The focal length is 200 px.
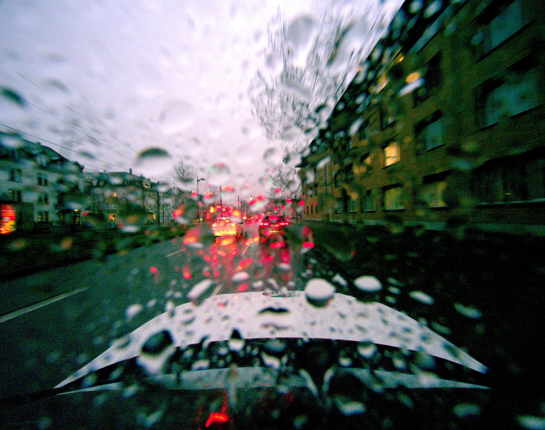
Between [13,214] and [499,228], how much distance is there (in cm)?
4302

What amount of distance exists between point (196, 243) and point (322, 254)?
8.06 m

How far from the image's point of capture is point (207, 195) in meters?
34.4

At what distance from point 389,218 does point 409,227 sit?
2.27 meters

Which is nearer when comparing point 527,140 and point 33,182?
point 527,140

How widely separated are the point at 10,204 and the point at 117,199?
141ft

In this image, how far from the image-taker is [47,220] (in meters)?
38.1

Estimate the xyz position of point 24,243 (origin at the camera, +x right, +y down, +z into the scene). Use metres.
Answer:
(-17.51, 2.01, 14.18)

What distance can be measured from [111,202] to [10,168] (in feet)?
103

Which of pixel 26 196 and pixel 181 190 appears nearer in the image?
pixel 181 190

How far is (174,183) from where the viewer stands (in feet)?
69.8

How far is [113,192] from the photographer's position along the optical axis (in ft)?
207

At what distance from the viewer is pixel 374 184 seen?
60.2 feet

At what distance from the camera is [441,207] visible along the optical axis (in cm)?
1193

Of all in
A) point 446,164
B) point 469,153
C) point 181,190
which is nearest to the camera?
point 469,153

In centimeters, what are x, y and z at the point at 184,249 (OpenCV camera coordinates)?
(-440, 169, 974)

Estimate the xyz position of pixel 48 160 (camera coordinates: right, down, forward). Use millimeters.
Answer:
(-42899, -10017, 38440)

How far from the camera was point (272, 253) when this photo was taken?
444 inches

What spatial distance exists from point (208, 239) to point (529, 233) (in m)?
14.8

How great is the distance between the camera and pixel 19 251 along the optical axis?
9098 mm

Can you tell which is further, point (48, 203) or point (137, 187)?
point (137, 187)

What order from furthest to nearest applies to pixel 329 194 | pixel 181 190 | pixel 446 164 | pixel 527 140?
pixel 329 194 > pixel 181 190 > pixel 446 164 > pixel 527 140

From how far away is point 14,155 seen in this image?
33.2 metres
